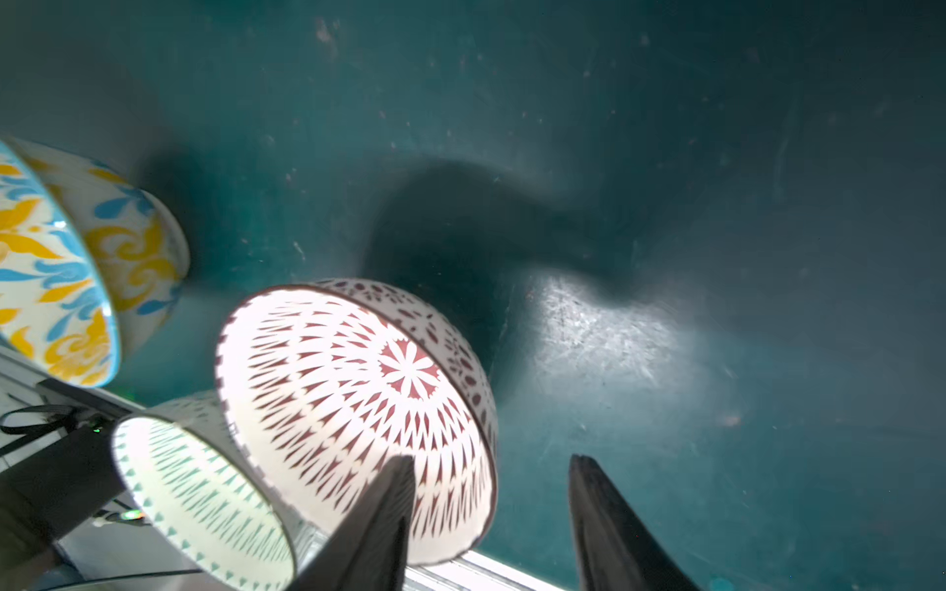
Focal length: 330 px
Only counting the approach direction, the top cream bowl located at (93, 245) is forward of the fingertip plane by 65 mm.
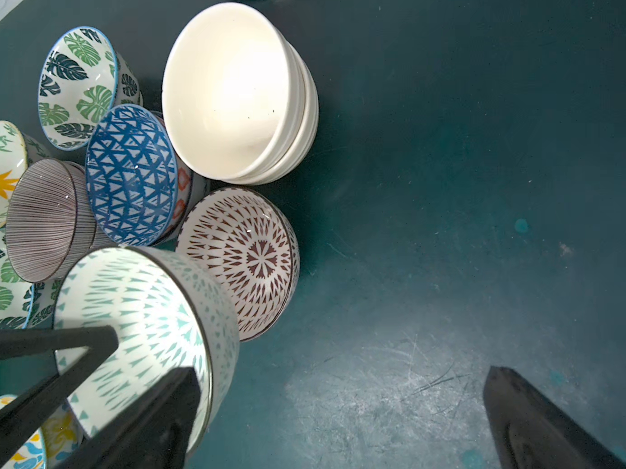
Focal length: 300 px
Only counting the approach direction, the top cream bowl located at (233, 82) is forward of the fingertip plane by 226 mm.
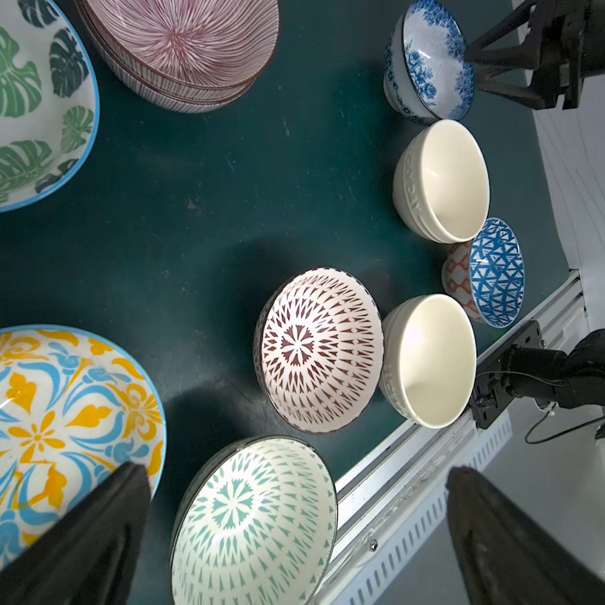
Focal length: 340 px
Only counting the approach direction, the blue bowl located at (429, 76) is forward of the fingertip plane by 349 mm.
